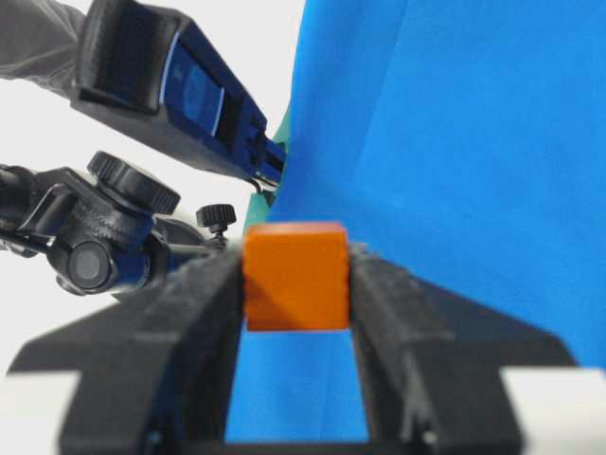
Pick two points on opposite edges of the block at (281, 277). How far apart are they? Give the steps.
Actual size ≈ 2.2 cm
Endpoints: (244, 277), (347, 277)
Size in pixels = 347 - 244 = 103 px
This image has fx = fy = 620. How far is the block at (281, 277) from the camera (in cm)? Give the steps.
Depth = focal length * actual size / size in pixels = 620 * 2.2 / 103 = 13.2 cm
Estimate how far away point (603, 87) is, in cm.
37.5
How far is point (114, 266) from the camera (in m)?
0.27
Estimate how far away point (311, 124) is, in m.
0.40
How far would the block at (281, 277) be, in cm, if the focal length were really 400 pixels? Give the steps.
Depth = focal length * actual size / size in pixels = 400 * 2.2 / 103 = 8.5 cm
